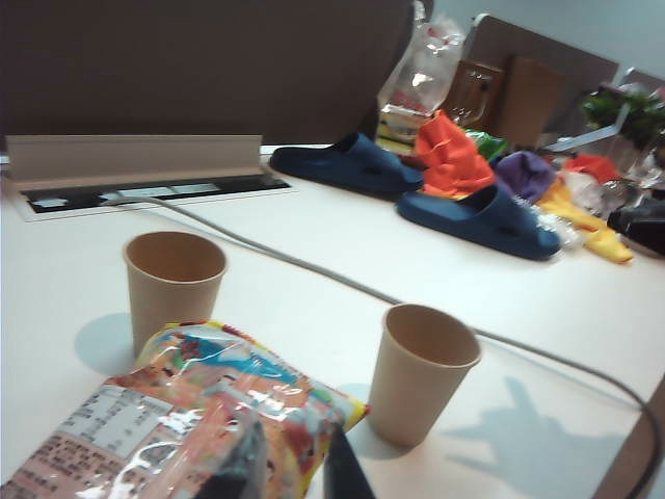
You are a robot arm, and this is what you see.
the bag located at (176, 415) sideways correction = Left by 3 inches.
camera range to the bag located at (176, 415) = 8 inches.
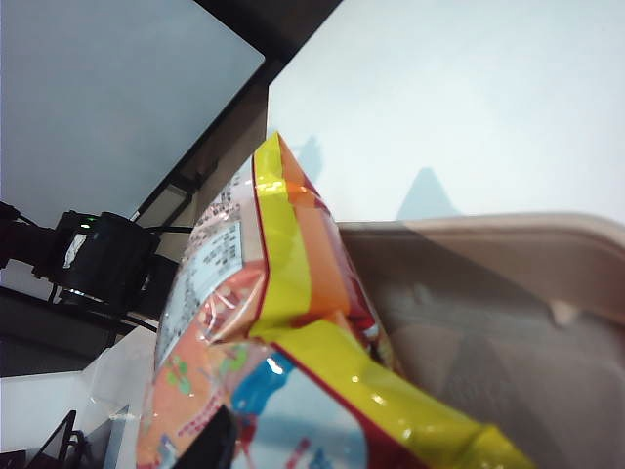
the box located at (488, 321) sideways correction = Right by 3 inches.
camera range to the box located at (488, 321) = 8 inches.
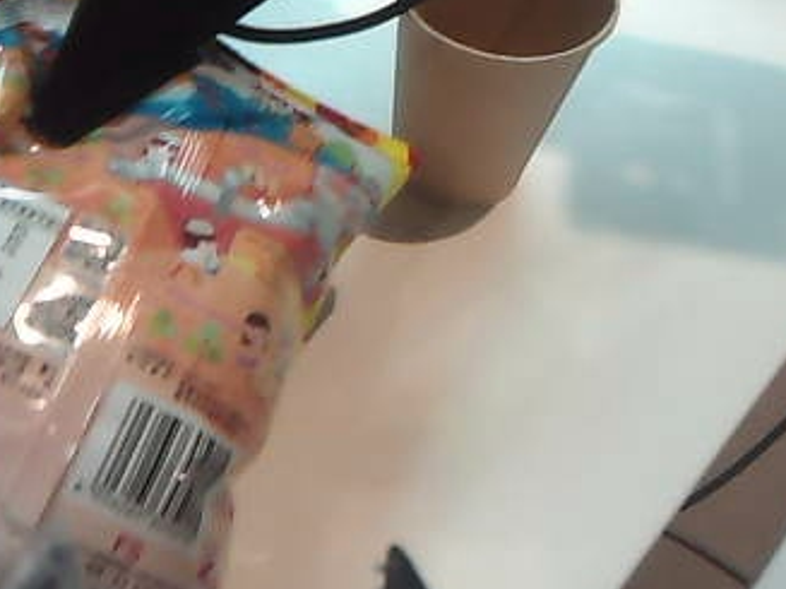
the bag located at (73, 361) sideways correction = Left by 2 inches.
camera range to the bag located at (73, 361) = 9 inches.
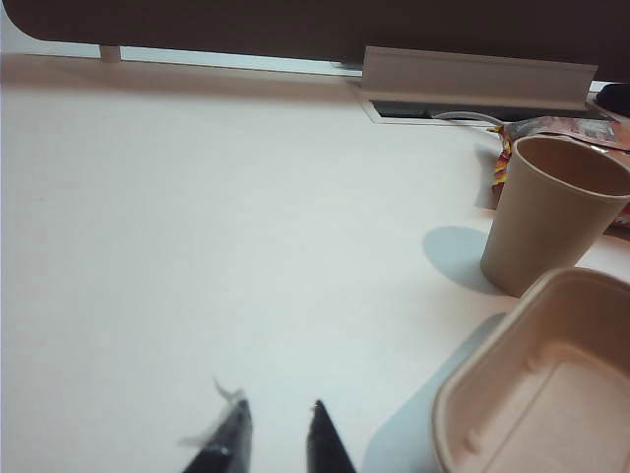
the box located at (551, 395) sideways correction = Right by 5 inches.
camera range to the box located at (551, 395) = 10 inches.
